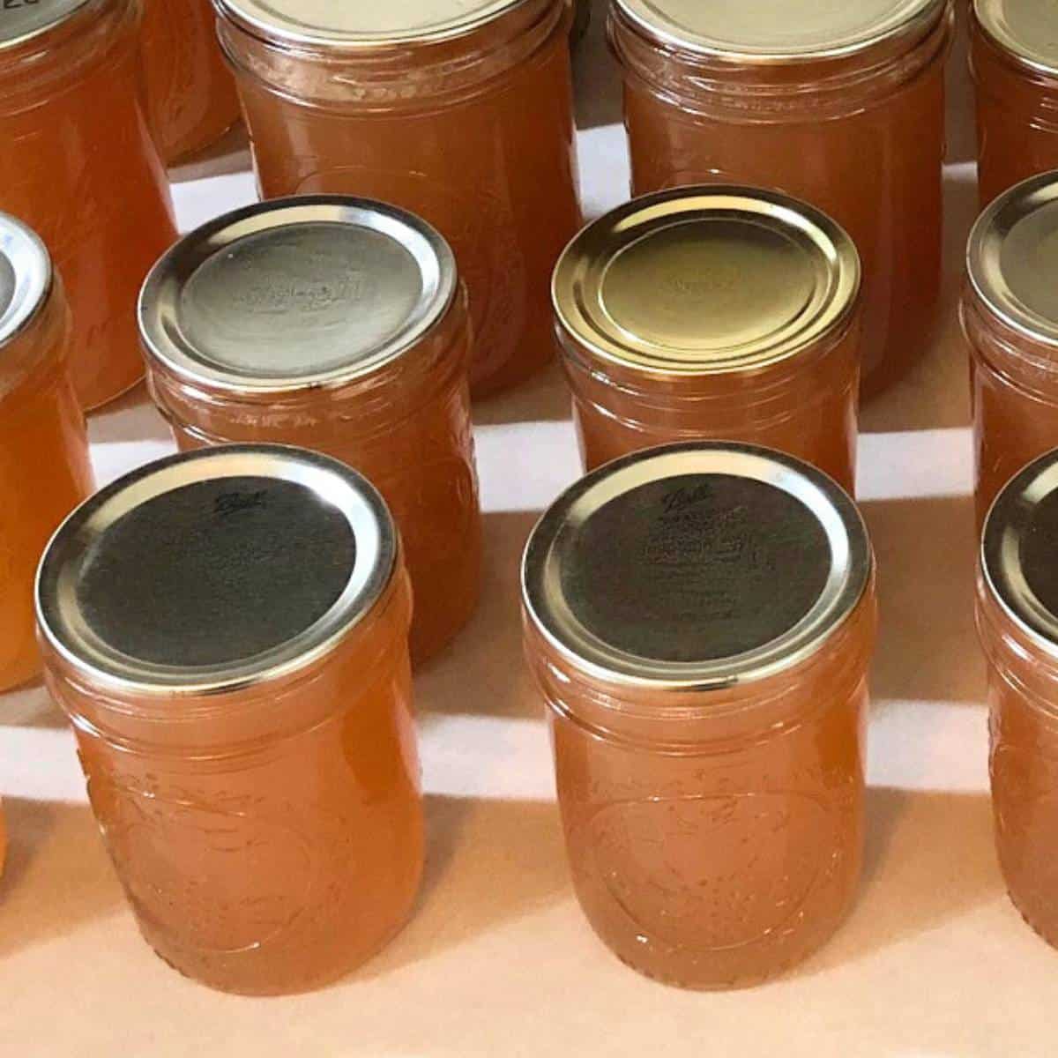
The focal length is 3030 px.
As far as I can tell, the silver metal jar lid at 213,571 is 574 mm from the camera.
The camera sees pixel 804,108 at a depth of 665 mm.
The distance from the camera to pixel 402,181 is 690 mm.
The depth of pixel 766,269 is 644 mm.
The camera sees pixel 16,249 at a depth of 652 mm.
